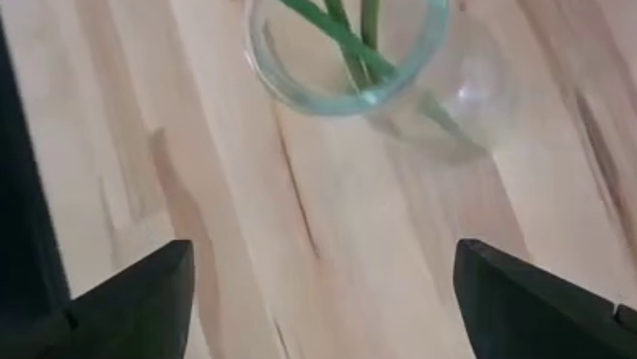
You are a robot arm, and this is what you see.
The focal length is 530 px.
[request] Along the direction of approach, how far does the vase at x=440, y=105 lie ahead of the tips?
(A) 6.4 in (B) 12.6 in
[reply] (A) 6.4 in
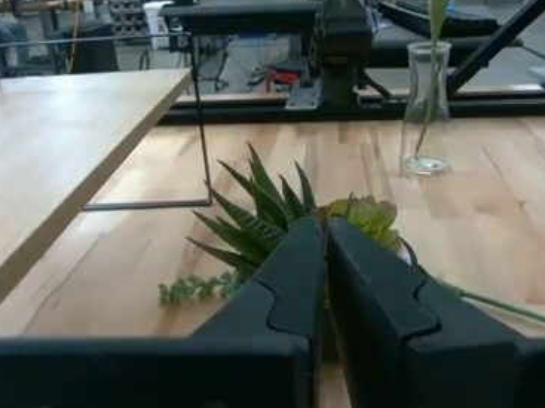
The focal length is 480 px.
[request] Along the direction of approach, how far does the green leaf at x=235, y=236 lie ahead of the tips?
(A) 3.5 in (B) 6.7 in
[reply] (B) 6.7 in
